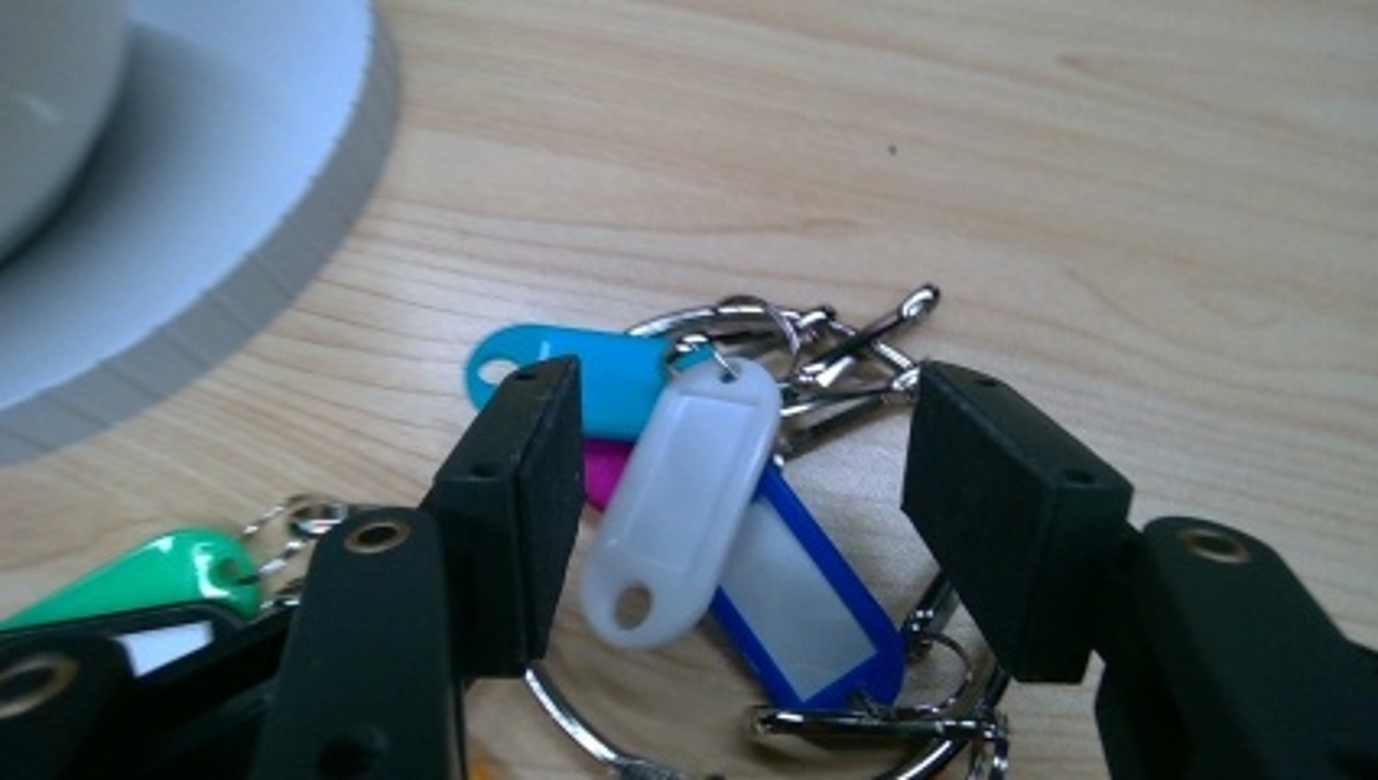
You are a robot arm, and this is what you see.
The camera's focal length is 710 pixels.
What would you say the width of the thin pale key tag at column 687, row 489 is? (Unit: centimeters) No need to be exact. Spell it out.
Two centimetres
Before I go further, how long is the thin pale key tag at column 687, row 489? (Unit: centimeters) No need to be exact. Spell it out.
Five centimetres
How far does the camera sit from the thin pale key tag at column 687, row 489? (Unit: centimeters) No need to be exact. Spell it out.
Eleven centimetres
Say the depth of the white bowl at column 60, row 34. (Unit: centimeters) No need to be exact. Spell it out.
Eleven centimetres
